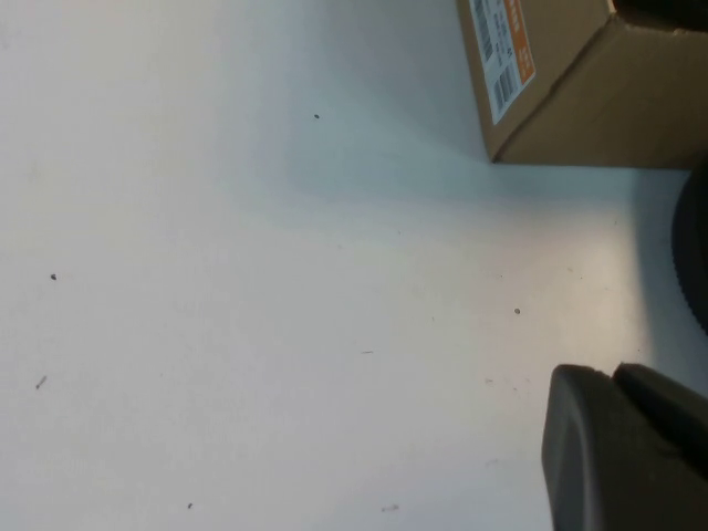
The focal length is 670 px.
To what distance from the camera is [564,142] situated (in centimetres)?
39.1

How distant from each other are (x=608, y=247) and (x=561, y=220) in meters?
0.033

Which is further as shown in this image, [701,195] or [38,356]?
[701,195]

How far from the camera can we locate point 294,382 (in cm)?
33.3

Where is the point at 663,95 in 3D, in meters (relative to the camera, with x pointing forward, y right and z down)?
(0.353, 0.163, -0.096)

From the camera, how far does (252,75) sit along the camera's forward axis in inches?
15.47

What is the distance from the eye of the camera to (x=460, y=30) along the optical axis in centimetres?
44.5

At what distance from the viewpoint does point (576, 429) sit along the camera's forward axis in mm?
89

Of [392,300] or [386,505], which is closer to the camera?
[386,505]

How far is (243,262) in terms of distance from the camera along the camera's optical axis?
0.349m

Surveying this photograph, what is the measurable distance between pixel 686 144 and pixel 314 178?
0.749ft

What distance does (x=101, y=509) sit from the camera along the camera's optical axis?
0.293 meters

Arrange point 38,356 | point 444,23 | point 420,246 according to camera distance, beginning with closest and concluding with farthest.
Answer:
point 38,356, point 420,246, point 444,23

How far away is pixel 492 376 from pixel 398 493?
82 millimetres

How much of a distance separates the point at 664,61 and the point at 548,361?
16.3 cm

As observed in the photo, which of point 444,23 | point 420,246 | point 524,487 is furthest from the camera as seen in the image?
point 444,23

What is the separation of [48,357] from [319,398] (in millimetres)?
127

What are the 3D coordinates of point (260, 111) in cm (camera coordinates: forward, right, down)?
(38.5, -5.1, -9.7)

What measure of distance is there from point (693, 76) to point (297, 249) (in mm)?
218

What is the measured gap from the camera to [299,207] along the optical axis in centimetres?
36.9

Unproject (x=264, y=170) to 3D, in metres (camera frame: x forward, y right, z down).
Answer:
(0.372, -0.047, -0.061)

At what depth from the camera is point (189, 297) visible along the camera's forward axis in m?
0.336

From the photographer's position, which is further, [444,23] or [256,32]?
[444,23]
